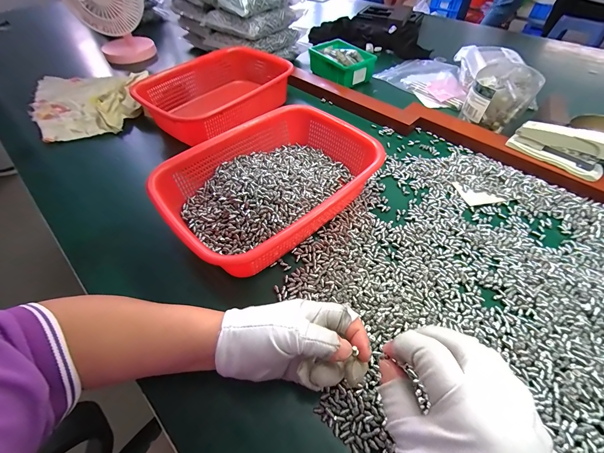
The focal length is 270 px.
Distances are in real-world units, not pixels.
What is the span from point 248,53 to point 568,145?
641mm

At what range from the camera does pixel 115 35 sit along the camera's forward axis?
0.731 m

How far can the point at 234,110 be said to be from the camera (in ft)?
1.552

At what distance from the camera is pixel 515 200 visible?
39.4 cm

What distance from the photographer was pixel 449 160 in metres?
0.440

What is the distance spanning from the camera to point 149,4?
931 mm

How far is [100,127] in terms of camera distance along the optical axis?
0.523 metres

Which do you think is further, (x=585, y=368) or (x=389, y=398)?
(x=585, y=368)

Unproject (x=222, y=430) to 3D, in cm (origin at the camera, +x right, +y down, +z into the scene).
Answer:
(-7.6, 19.5, 25.5)

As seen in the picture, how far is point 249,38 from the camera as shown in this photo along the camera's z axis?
0.625m

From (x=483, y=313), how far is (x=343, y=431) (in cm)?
19.3

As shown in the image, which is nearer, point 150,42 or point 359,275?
point 359,275

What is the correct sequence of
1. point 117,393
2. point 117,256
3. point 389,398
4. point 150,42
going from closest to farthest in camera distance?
point 389,398 < point 117,256 < point 117,393 < point 150,42

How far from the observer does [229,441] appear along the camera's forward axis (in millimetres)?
250

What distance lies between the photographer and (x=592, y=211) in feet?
1.188

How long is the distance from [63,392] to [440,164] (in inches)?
21.16

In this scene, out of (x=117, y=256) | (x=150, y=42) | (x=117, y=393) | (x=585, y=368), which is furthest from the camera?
(x=150, y=42)

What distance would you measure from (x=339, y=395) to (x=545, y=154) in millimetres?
464

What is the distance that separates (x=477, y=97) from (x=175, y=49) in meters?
1.204

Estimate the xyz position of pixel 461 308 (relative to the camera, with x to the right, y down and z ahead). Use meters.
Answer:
(0.179, 0.092, 0.299)

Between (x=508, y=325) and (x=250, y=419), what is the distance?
0.935 ft

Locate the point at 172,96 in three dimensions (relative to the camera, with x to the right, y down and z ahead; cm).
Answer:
(-28.1, -28.1, 57.7)

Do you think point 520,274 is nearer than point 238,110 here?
Yes
